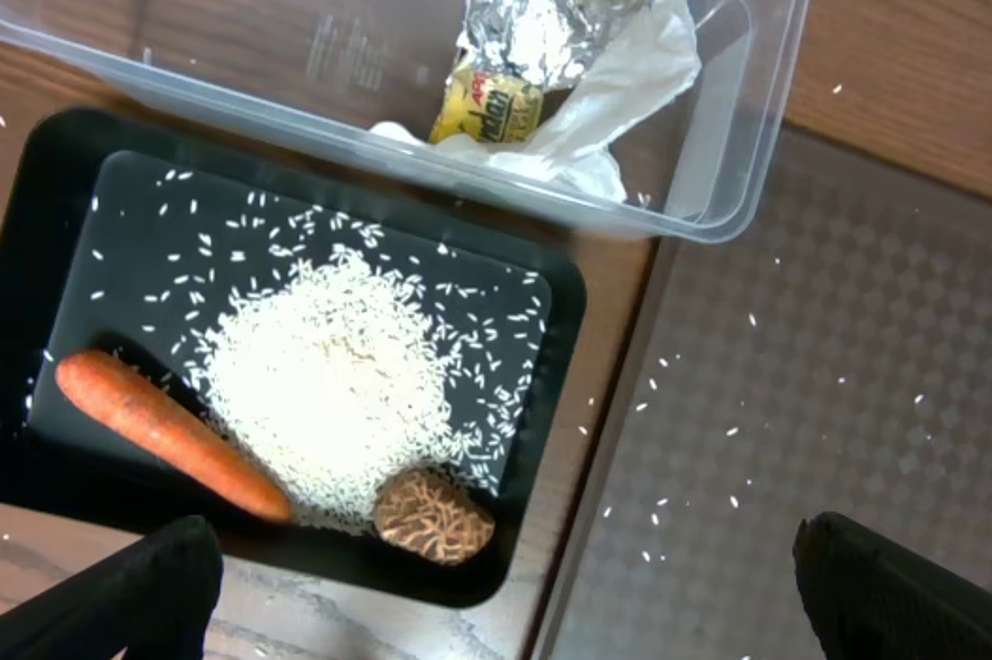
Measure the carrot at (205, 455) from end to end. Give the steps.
Physical size ≈ 13.3 cm
Opposite edges: (63, 360), (290, 512)
Size in pixels = √((290 - 63)² + (512 - 360)²) = 273 px
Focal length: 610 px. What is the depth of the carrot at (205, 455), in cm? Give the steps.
Depth = focal length × physical size / size in pixels = 610 × 13.3 / 273 = 29.7 cm
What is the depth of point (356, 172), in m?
0.332
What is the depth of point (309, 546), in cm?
32.6
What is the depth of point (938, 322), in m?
0.369
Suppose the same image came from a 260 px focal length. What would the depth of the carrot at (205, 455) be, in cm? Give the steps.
Depth = focal length × physical size / size in pixels = 260 × 13.3 / 273 = 12.7 cm
